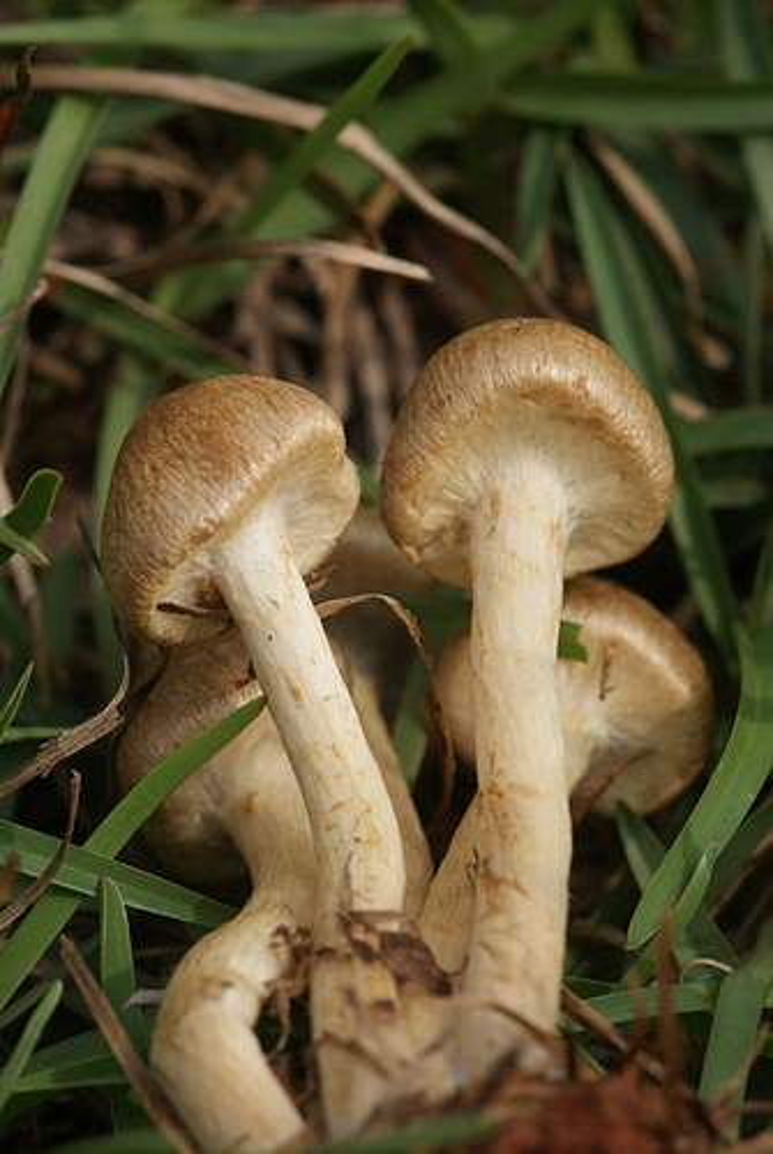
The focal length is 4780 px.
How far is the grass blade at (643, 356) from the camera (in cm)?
70.0
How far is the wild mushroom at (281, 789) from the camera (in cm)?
65.0
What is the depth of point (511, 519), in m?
0.631
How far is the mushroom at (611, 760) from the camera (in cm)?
67.5
